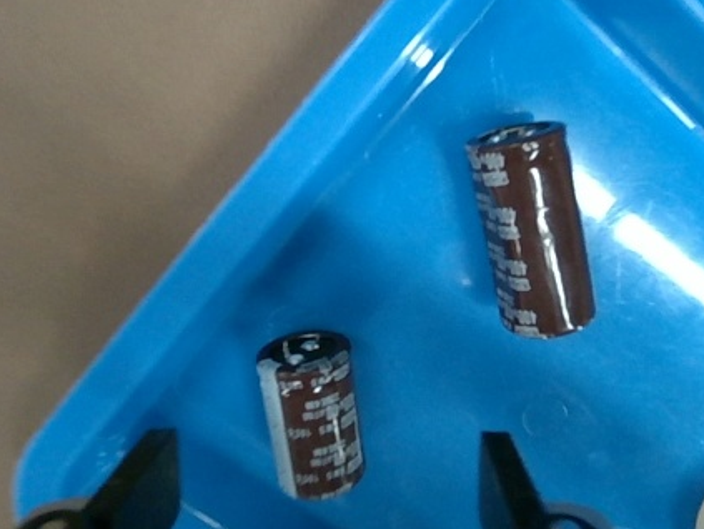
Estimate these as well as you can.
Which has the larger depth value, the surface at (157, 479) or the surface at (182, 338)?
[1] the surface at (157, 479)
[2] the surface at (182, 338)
[2] the surface at (182, 338)
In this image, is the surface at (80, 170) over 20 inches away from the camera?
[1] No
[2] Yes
[1] No
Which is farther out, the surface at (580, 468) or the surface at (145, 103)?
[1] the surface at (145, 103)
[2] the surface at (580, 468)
[2] the surface at (580, 468)
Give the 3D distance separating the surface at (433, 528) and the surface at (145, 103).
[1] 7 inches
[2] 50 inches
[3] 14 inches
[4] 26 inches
[1] 7 inches
